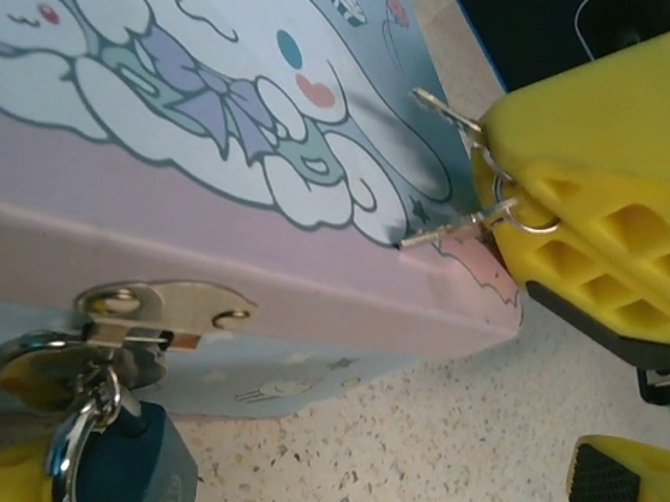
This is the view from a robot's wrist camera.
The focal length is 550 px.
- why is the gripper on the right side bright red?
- it's yellow, not red
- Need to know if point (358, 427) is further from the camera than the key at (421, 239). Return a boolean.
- true
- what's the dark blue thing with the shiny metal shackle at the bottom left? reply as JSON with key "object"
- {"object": "padlock"}
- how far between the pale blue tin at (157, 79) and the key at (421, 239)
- 0.052m
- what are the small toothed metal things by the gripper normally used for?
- opening locks
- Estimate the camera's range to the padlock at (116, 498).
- 0.078m
